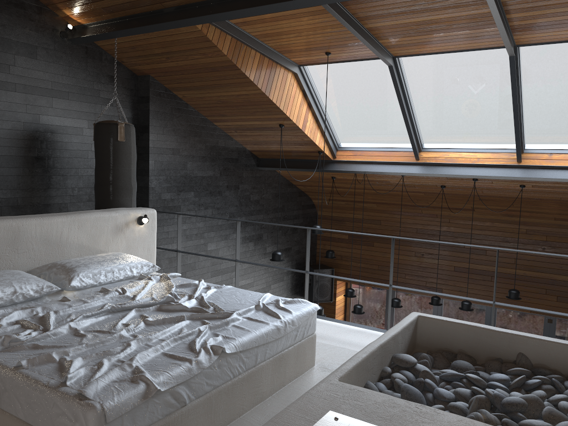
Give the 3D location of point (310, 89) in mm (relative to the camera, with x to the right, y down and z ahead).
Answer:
(370, -1690, 6762)

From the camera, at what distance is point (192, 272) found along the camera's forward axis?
7129mm

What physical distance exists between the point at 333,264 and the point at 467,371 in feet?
24.3

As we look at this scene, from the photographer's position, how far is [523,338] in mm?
2972

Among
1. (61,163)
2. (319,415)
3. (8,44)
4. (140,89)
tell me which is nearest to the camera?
(319,415)

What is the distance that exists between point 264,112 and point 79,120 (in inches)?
89.2

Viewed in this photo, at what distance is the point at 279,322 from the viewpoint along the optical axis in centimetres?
293

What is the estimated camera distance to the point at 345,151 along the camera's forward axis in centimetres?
757

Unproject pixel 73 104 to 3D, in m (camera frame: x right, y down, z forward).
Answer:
(-2.36, -1.21, 5.51)

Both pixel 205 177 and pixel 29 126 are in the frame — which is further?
pixel 205 177

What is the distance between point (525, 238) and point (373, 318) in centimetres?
348

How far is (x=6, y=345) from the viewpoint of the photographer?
2.38m

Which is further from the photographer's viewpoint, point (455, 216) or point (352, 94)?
point (455, 216)

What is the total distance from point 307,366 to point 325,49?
3880 mm

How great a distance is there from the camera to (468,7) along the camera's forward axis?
4356 mm

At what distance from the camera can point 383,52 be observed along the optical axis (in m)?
5.53

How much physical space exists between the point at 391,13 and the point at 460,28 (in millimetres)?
742

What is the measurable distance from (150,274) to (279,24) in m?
2.92

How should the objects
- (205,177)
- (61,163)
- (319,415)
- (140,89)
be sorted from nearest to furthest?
(319,415) → (61,163) → (140,89) → (205,177)

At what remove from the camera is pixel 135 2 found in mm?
4703

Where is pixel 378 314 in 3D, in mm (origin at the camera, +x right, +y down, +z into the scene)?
(1956, 2127, 10233)

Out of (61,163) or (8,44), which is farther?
(61,163)

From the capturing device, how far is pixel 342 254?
10056 millimetres
